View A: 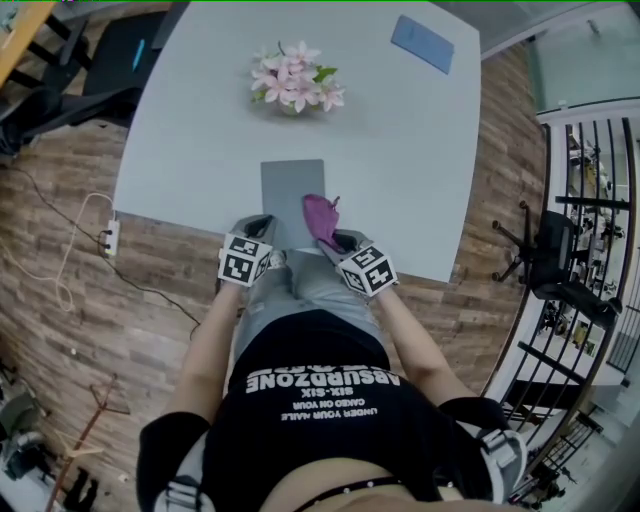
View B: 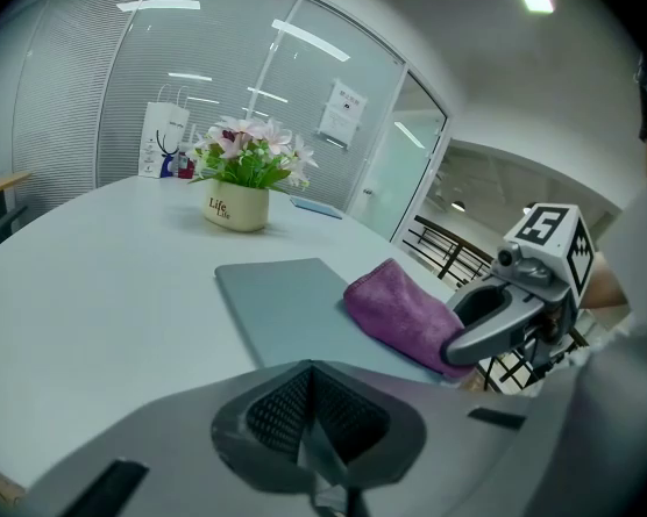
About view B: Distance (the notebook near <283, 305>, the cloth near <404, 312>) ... 0.110m
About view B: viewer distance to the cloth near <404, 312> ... 0.147m
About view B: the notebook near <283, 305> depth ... 0.155m
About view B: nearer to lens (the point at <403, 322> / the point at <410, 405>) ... the point at <410, 405>
